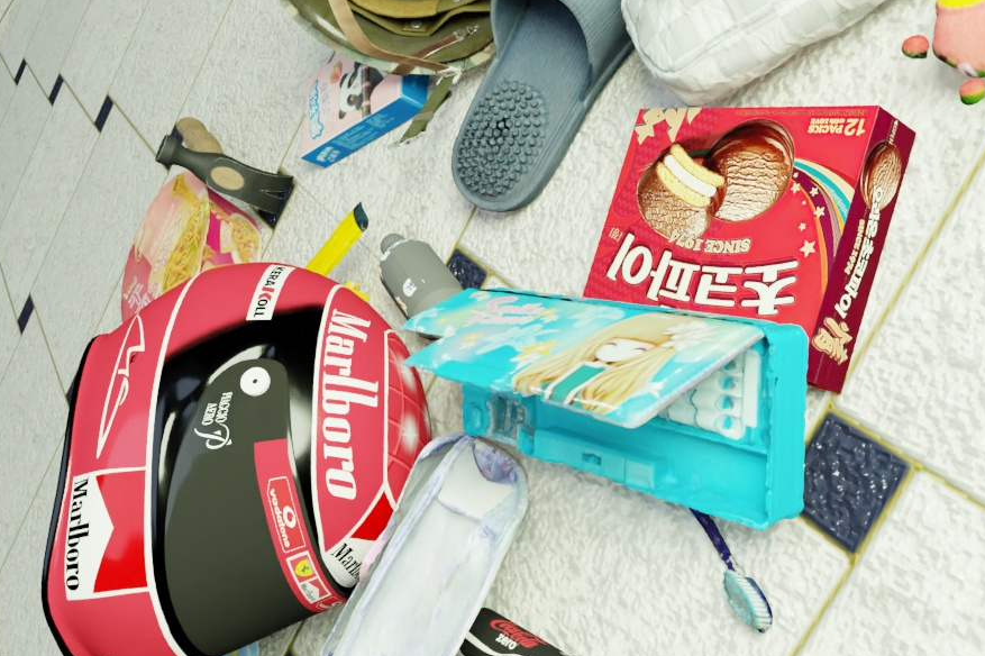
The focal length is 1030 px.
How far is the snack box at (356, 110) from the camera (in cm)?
91.4
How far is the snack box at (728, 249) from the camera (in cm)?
54.9
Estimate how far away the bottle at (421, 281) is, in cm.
75.5
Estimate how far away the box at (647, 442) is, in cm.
52.6
